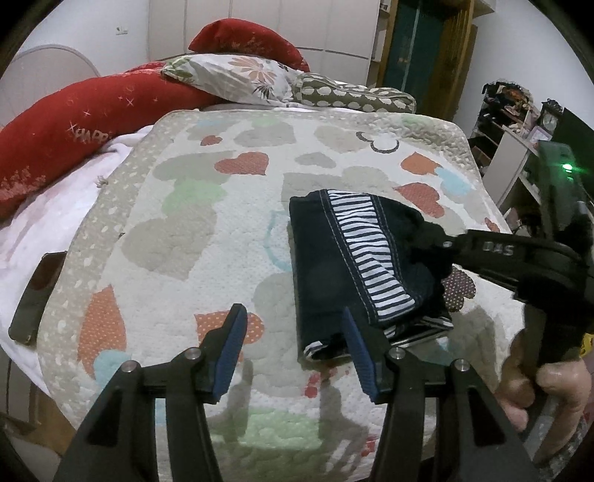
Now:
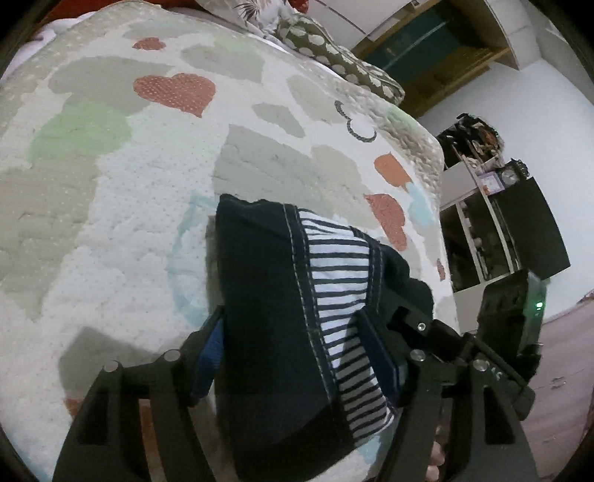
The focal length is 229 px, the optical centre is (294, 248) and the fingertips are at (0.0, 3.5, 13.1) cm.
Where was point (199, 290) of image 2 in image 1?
[284, 253]
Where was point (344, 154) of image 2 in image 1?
[370, 166]
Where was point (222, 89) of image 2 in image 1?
[271, 155]
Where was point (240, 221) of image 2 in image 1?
[297, 203]
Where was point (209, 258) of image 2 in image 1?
[287, 238]
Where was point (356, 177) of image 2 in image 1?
[382, 178]
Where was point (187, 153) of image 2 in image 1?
[262, 193]
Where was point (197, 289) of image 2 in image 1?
[283, 253]
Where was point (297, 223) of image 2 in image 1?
[326, 195]
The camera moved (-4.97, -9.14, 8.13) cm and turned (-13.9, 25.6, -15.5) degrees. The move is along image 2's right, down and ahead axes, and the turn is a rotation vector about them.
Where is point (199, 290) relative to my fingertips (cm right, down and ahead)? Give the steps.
Same point in image 1: (284, 253)
Lens distortion: small
Corrected for the turn = (284, 253) rotated by (13.9, -25.6, 15.5) degrees = (178, 174)
Parallax in y = 174 - 290 = -116 px
Pixels from centre = 174 - 248 = -74 px
Depth = (focal length * move down - pixels from centre * move ahead) / parallax = (229 * (-9.14) - (-74) * 8.13) / (-116) = (-2093.06 - (-601.62)) / (-116) = -1491.44 / (-116) = 12.9 cm
Right of the camera: about -5.8 cm
Down from the camera: about 2.5 cm
Offset = (right, down, depth) - fingertips = (-5.8, 2.5, 12.9) - (0.0, 3.5, 13.1) = (-5.8, -1.0, -0.2) cm
Would closing now pinch that exact spot? no
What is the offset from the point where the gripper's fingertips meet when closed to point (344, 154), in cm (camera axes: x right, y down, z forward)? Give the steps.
Same point in image 1: (370, 166)
Lens distortion: too large to triangulate
Estimated depth: about 28.7 cm
Right of the camera: about 6.7 cm
Down from the camera: about -12.9 cm
Offset = (right, down, depth) - fingertips = (6.7, -12.9, 28.7) - (0.0, 3.5, 13.1) = (6.7, -16.4, 15.6) cm
Would closing now pinch that exact spot? no
